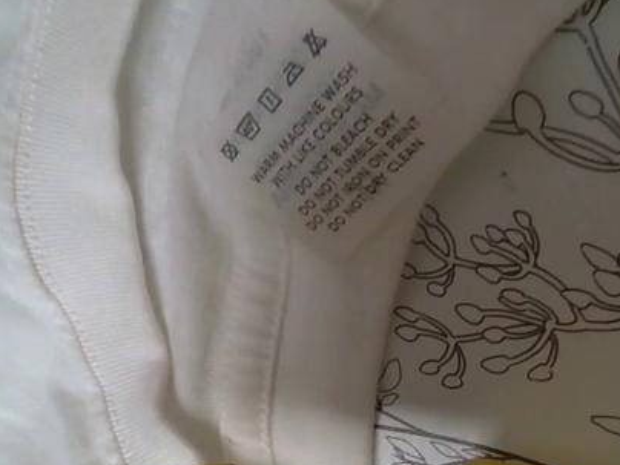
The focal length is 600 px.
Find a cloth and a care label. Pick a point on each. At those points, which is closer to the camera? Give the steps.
Cloth: pixel (82, 326), depth ≈ 12.5 cm
Care label: pixel (327, 126), depth ≈ 8.0 cm
Depths: 8.0 < 12.5
Closer: care label
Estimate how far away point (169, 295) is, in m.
0.114
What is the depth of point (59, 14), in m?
0.108
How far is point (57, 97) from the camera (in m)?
0.113
